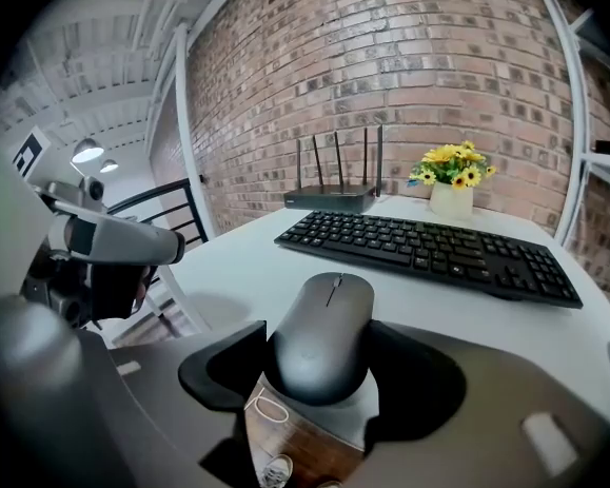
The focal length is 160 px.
1. how about the pale vase at x=447, y=198, is it farther than 500 millimeters from the camera
Reply YES or NO.
NO
2. Which one is closer up, the spot at pixel x=220, y=291 or the spot at pixel x=355, y=231?
The spot at pixel x=220, y=291.
3. Depth reading at the spot at pixel x=241, y=236? (in millimeters)
Depth: 333 millimeters.
